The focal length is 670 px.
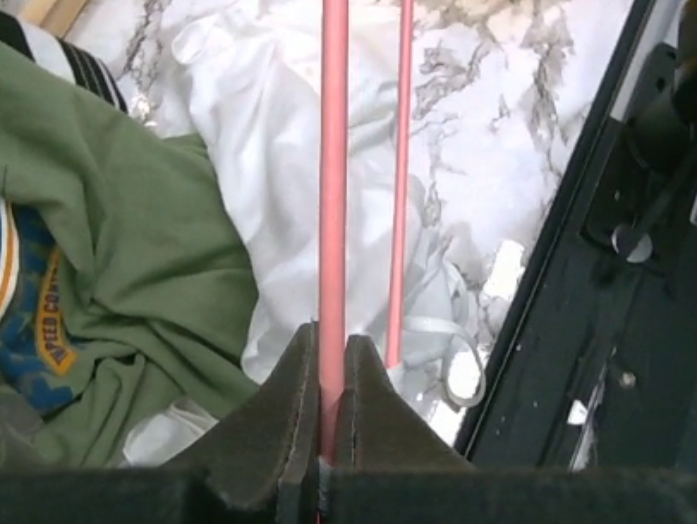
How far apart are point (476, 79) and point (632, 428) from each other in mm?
270

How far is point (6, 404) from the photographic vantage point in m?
0.30

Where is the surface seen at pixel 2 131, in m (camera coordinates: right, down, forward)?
(-0.167, -0.063, 0.329)

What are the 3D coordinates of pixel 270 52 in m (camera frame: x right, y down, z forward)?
(-0.051, -0.137, 0.443)

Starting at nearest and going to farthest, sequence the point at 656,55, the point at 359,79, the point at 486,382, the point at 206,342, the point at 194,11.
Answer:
the point at 206,342
the point at 486,382
the point at 359,79
the point at 194,11
the point at 656,55

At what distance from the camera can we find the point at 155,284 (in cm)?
36.3

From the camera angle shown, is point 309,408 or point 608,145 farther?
point 608,145

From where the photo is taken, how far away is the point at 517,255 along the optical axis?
45.5 centimetres

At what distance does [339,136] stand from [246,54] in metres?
0.36

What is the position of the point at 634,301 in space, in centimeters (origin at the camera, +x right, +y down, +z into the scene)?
(19.7, 2.7, 45.4)

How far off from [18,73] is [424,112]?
266 millimetres

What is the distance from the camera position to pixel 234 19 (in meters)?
0.45

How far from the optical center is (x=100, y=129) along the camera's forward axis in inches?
14.61

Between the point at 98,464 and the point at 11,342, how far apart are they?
7.5 centimetres

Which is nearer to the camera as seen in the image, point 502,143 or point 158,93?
point 158,93

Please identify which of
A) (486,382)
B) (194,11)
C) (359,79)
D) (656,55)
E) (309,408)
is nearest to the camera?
(309,408)

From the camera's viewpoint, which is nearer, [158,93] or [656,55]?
[158,93]

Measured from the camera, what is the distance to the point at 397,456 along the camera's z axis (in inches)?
3.16

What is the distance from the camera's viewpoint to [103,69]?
410mm

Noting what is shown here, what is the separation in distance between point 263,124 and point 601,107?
0.27 metres

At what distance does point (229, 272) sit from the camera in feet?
1.22

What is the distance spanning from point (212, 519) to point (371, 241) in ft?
1.08

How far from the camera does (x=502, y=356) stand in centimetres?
42.8
